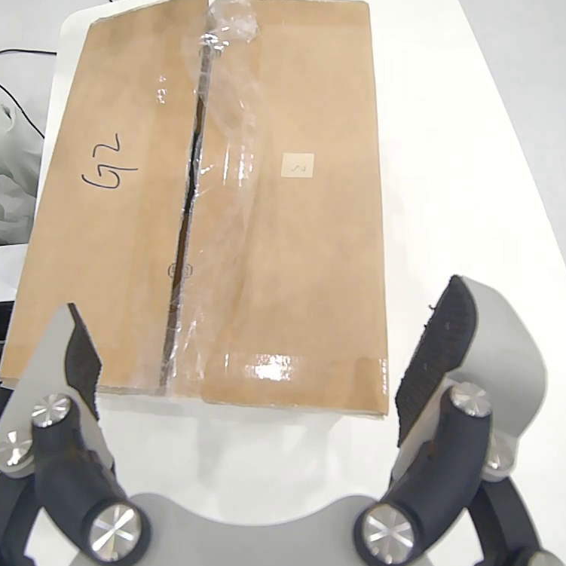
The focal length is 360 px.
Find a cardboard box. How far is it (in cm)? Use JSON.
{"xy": [249, 292], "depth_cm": 21.0}
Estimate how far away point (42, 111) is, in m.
1.228
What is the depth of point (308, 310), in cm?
20.4
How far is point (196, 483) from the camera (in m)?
0.338
